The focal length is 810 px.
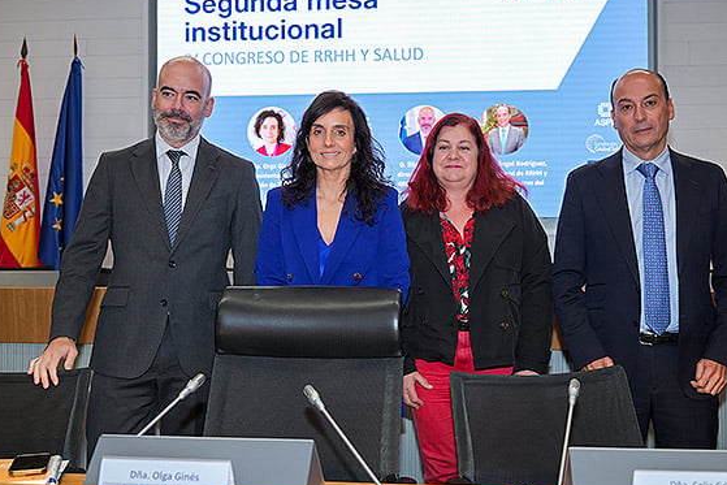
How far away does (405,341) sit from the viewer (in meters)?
2.58

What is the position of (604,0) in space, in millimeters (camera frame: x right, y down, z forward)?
(1201, -1208, 4034)

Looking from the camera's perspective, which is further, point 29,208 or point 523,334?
point 29,208

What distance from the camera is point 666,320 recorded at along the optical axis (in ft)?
8.04

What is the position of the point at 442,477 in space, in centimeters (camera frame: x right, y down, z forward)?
(24, 71, 246)

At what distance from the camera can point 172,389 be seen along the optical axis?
249 cm

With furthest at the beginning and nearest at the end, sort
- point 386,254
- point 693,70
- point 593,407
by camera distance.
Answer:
point 693,70
point 386,254
point 593,407

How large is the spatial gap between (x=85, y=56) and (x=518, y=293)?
10.1ft

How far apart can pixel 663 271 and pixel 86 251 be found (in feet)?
5.81

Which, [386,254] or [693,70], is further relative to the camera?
[693,70]

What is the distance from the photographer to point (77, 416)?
2182 mm

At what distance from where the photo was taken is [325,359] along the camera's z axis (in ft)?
6.57

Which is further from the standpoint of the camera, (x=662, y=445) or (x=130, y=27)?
(x=130, y=27)

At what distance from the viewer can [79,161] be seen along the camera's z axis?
446cm

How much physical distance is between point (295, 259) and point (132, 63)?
2586 millimetres

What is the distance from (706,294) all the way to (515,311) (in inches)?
23.0

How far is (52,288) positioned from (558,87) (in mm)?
2643

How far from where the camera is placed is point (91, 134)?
456 cm

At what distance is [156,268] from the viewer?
8.22ft

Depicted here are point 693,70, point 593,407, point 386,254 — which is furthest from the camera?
point 693,70

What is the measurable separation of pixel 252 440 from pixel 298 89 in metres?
3.15

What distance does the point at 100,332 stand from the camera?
2.53m

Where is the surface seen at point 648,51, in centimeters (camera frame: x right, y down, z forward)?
(143, -96, 404)
